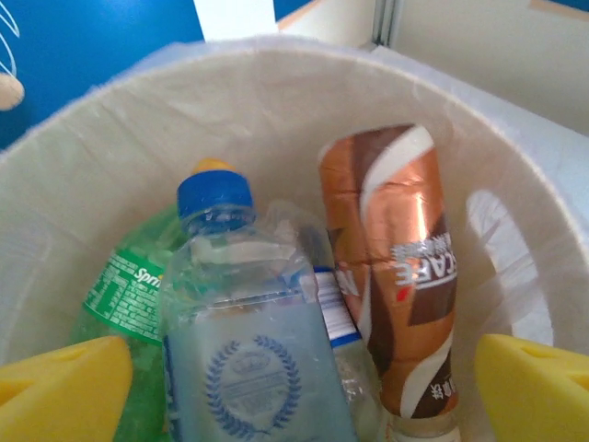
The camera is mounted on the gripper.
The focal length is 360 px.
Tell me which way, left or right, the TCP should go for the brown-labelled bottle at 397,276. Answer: right
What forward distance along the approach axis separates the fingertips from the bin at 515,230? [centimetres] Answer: 7.1cm
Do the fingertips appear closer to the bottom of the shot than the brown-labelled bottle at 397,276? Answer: yes
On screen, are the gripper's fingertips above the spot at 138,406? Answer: yes
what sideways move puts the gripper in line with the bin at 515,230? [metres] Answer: right: 0.094m
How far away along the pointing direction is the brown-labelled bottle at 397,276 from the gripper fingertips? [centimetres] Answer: 6.1cm
